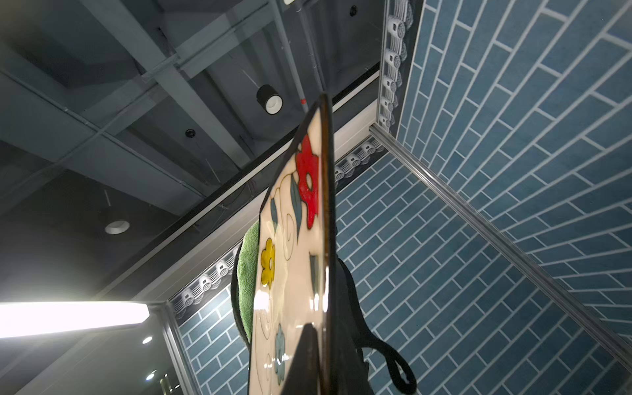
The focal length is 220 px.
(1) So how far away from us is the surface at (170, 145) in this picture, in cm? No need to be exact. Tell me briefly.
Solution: The surface at (170, 145) appears at a camera distance of 199 centimetres.
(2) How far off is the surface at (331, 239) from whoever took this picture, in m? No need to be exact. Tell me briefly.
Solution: The distance between the lens and the surface at (331, 239) is 0.08 metres.
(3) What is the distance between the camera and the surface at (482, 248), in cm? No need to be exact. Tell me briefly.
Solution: The distance from the camera to the surface at (482, 248) is 69 centimetres.
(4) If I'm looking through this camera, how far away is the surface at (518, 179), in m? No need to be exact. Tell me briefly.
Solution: The estimated depth of the surface at (518, 179) from the camera is 0.52 metres.
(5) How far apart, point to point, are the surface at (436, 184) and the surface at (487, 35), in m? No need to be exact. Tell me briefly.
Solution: Measured in 3D, the distance from the surface at (436, 184) to the surface at (487, 35) is 0.43 metres.
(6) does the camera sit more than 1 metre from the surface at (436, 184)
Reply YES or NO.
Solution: NO
